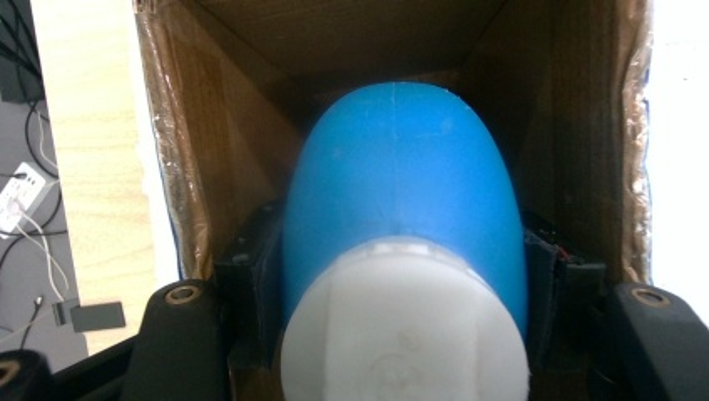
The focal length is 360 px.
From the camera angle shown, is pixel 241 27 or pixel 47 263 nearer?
pixel 241 27

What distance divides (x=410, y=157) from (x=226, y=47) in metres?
0.07

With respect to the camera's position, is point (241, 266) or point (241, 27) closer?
point (241, 266)

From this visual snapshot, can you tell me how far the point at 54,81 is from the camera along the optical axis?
0.26 metres

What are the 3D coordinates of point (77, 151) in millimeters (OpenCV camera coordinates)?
(-205, -37, 267)

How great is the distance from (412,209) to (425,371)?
1.04 inches

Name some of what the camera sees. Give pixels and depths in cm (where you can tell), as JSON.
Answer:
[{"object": "blue bottle", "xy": [402, 167], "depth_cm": 6.7}, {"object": "open cardboard box", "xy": [577, 126]}, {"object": "white cap", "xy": [402, 333], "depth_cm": 5.4}]

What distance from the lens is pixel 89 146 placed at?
0.873 ft

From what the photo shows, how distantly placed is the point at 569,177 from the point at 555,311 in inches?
1.11

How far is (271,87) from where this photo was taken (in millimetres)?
131

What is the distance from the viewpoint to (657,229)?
224mm

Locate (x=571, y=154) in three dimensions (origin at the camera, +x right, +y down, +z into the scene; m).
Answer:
(0.046, -0.010, 0.075)

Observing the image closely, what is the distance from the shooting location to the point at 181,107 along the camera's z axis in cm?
7.9

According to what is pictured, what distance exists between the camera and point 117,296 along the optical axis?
0.900ft

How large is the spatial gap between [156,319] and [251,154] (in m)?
0.05

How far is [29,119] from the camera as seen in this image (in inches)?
34.15

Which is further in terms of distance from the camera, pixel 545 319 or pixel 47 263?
pixel 47 263

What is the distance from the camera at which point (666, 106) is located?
0.714 feet
